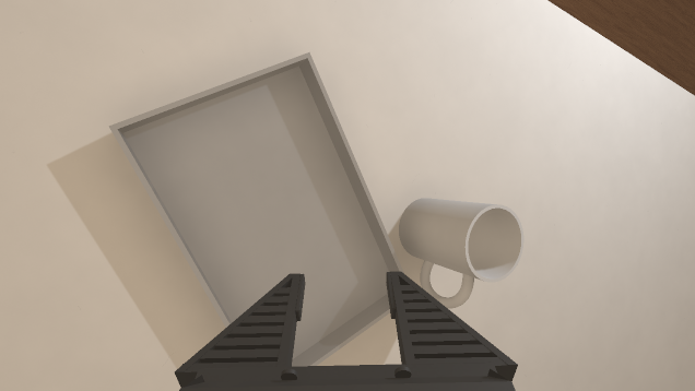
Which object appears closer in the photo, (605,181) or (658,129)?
(605,181)

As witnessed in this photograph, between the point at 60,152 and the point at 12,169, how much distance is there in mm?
31

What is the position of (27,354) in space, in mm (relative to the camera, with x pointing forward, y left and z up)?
(265, 233, -116)

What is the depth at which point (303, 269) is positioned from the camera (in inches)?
13.58

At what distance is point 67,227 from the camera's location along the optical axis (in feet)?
0.89

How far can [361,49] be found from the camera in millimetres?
362

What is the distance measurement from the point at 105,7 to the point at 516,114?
17.02 inches

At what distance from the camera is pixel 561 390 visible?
513mm

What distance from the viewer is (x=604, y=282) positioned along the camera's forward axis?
0.54 metres

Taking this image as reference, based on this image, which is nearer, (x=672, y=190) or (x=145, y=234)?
(x=145, y=234)

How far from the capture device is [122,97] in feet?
0.92

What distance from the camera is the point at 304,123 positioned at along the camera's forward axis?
0.34 meters

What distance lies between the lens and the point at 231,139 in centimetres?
31.3

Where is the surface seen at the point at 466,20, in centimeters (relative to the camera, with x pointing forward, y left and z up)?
(41.3, -13.4, 19.9)

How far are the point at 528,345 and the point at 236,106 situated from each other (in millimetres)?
465

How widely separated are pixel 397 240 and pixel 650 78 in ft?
1.66

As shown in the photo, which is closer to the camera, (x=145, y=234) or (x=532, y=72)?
(x=145, y=234)
